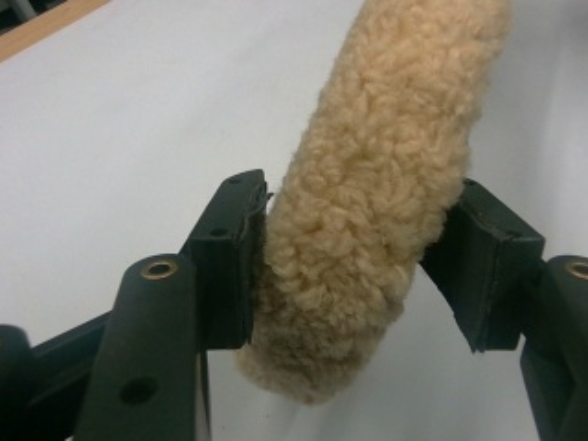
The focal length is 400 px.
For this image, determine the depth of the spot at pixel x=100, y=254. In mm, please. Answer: It's about 208 millimetres away.
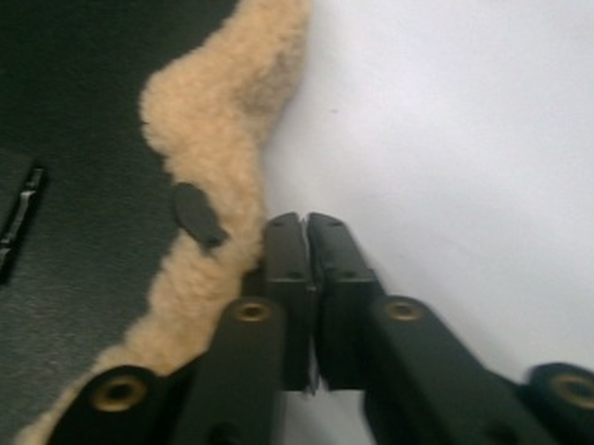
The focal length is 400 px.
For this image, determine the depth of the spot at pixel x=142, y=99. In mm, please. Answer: It's about 105 millimetres away.
